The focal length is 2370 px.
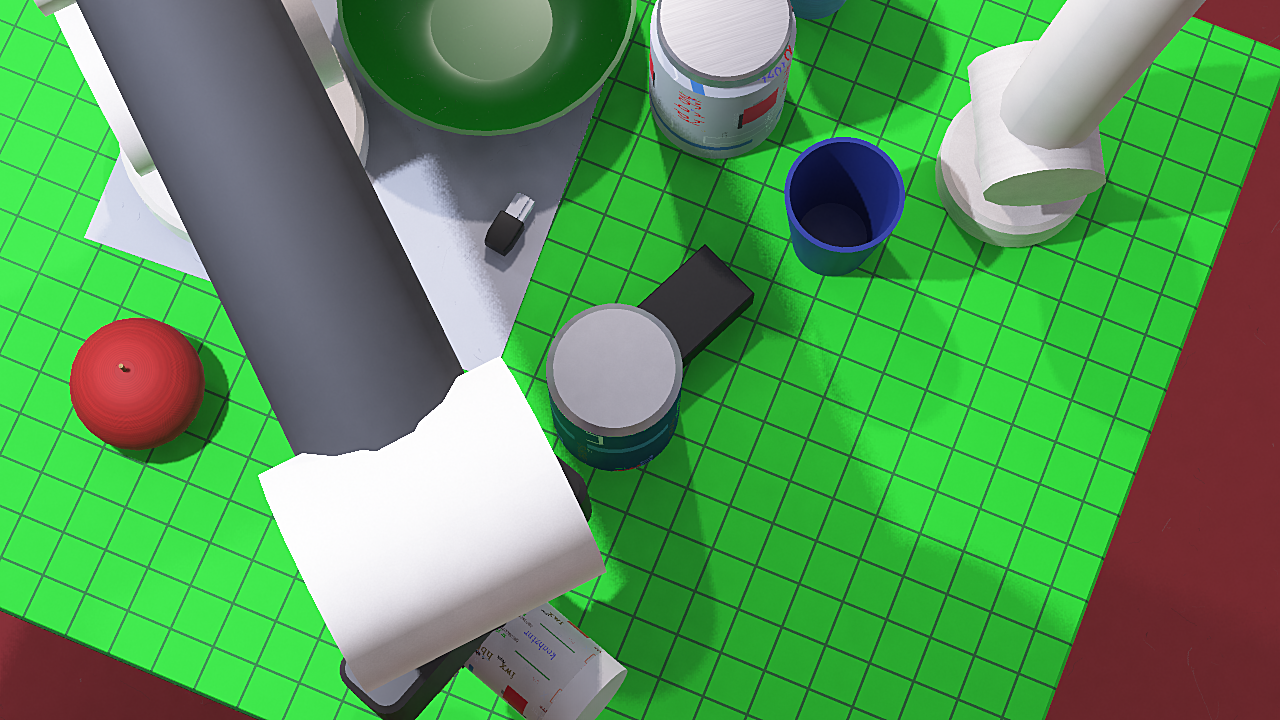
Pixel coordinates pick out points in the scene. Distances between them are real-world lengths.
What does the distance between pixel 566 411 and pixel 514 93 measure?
9.48 inches

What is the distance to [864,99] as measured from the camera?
1426 millimetres

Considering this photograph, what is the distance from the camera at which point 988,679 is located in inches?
53.02

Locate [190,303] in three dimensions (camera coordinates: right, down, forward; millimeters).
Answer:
(-265, -33, 1395)

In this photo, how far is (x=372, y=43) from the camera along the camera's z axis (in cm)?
140.1

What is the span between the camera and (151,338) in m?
1.325

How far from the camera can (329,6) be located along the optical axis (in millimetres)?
1436

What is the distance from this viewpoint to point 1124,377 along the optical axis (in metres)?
1.387

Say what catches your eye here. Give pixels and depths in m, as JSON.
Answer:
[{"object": "can", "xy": [614, 386], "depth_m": 1.272}, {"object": "box", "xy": [699, 302], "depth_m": 1.370}]

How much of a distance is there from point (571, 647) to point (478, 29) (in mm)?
403

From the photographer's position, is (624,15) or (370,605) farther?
(624,15)

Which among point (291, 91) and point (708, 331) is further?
point (708, 331)

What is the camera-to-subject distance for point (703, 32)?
50.92 inches

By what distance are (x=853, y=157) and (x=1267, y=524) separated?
44.53 inches

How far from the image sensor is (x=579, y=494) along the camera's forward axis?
118.4 centimetres

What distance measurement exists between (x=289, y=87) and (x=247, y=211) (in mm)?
61

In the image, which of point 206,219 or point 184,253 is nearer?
point 206,219

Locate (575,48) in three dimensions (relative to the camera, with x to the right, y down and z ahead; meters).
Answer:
(-0.039, -0.187, 1.420)
